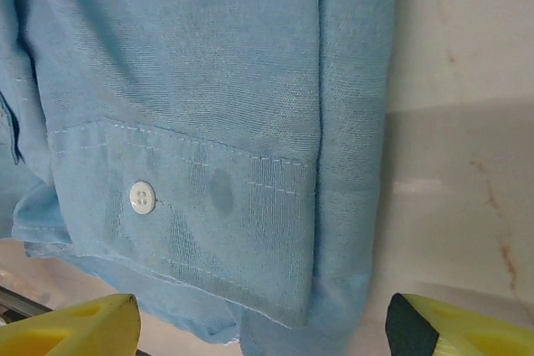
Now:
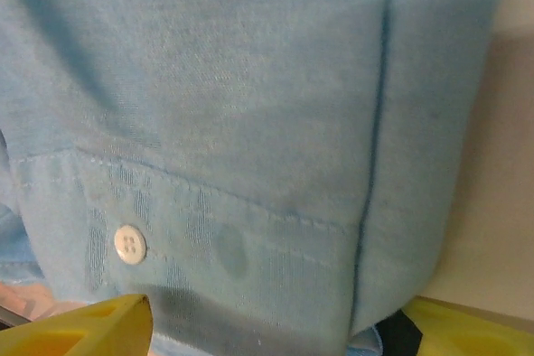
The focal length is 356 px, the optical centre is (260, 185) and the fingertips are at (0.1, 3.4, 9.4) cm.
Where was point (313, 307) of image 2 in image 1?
[283, 233]
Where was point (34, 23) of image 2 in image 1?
[81, 14]
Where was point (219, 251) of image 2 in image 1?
[212, 193]
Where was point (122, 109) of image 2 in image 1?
[142, 81]
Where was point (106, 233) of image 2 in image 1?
[123, 190]
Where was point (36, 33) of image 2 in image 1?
[81, 21]
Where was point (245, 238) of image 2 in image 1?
[232, 180]
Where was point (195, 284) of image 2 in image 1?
[193, 225]
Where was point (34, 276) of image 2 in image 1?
[59, 239]
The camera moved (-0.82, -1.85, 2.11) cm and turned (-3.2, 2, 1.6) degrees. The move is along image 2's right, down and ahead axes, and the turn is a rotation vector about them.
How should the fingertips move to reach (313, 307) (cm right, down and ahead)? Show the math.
Same point in image 1: (283, 233)
Lens distortion: small
Without the rotation = (283, 233) rotated by (3.2, -2, -1.6) degrees = (271, 212)
Parallax in y = 212 - 307 = -95 px
Pixels from centre = 212 - 185 = 27 px
Depth = (focal length * move down - pixels from centre * move ahead) / parallax = (356 * (-1.85) - 27 * 2.11) / (-95) = (-658.6 - 56.97) / (-95) = -715.57 / (-95) = 7.5 cm
Right of the camera = (x - centre x) * depth / focal length = (313 - 260) * 7.5 / 356 = 1.1 cm
Down from the camera = (y - centre y) * depth / focal length = (307 - 185) * 7.5 / 356 = 2.6 cm
Offset = (right, down, depth) - fingertips = (1.1, 2.6, 7.5) - (0.1, 3.4, 9.4) = (1.0, -0.8, -1.9) cm
Would the fingertips close on that exact spot? maybe
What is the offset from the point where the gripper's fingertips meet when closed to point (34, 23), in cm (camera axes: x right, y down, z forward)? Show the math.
Same point in image 1: (81, 14)
Lens distortion: small
Without the rotation = (81, 14) rotated by (3.2, -2, -1.6) degrees = (54, -9)
Parallax in y = -9 - 23 = -32 px
Pixels from centre = -9 - 185 = -194 px
Depth = (focal length * move down - pixels from centre * move ahead) / parallax = (356 * (-1.85) - (-194) * 2.11) / (-32) = (-658.6 - (-409.34)) / (-32) = -249.26 / (-32) = 7.8 cm
Right of the camera = (x - centre x) * depth / focal length = (34 - 260) * 7.8 / 356 = -5.0 cm
Down from the camera = (y - centre y) * depth / focal length = (23 - 185) * 7.8 / 356 = -3.5 cm
Offset = (right, down, depth) - fingertips = (-5.0, -3.5, 7.8) - (0.1, 3.4, 9.4) = (-5.1, -6.9, -1.6) cm
Would the fingertips close on that exact spot? no
